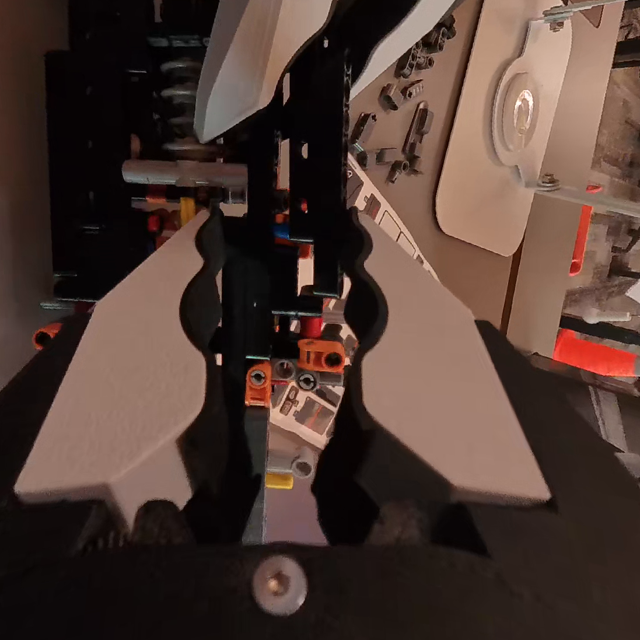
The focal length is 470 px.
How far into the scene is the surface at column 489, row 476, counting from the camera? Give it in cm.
approx. 7.0 centimetres

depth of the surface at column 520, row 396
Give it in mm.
approx. 81 millimetres

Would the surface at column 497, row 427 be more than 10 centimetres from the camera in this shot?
no

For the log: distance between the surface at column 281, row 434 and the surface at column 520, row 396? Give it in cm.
approx. 22.0 centimetres

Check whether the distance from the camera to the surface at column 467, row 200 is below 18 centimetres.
no

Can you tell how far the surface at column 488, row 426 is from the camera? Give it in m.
approx. 0.076 metres

